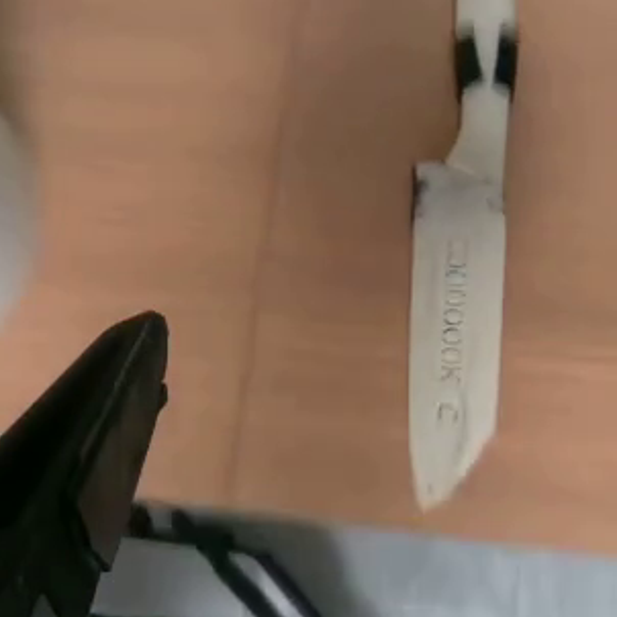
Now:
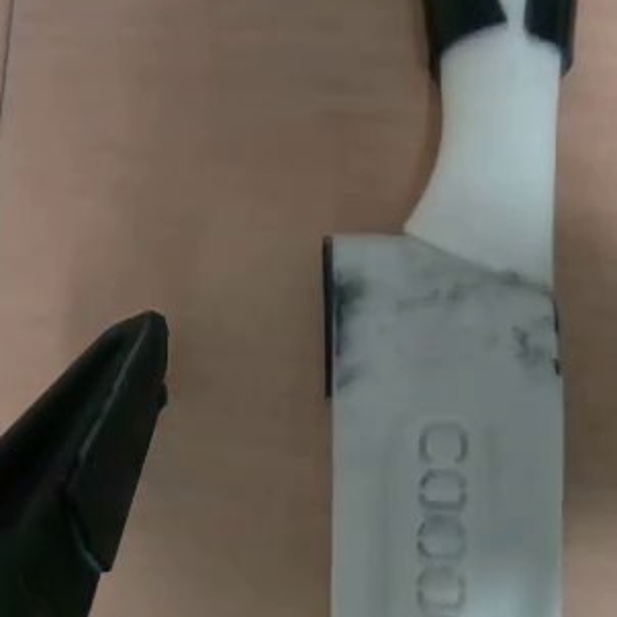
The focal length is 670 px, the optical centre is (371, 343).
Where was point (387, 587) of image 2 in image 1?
[432, 309]
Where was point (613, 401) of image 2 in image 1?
[539, 245]
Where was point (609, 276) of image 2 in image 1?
[539, 191]
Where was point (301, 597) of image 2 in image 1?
[394, 324]
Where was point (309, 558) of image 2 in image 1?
[398, 307]
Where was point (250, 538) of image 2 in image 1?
[372, 298]
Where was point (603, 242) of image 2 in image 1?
[537, 175]
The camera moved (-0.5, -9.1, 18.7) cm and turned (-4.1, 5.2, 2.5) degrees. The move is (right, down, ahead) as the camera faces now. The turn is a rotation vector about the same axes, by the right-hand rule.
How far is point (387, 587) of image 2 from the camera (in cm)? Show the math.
In image 1: (432, 309)
Lens distortion: small
With the camera's turn undone = (432, 309) rotated by (4.1, -5.2, -2.5) degrees = (369, 260)
Parallax in y = 260 - 587 = -327 px
Pixels from centre = 260 - 343 = -83 px
Depth = (focal length × move down - pixels from centre × move ahead) / parallax = (670 × (-9.1) - (-83) × 18.7) / (-327) = (-6097 - (-1552.1)) / (-327) = -4544.9 / (-327) = 13.9 cm
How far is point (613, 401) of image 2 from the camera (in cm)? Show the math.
In image 1: (539, 245)
Lens distortion: small
With the camera's turn undone = (539, 245) rotated by (4.1, -5.2, -2.5) degrees = (472, 192)
Parallax in y = 192 - 401 = -209 px
Pixels from centre = 192 - 343 = -151 px
Depth = (focal length × move down - pixels from centre × move ahead) / parallax = (670 × (-9.1) - (-151) × 18.7) / (-209) = (-6097 - (-2823.7)) / (-209) = -3273.3 / (-209) = 15.7 cm
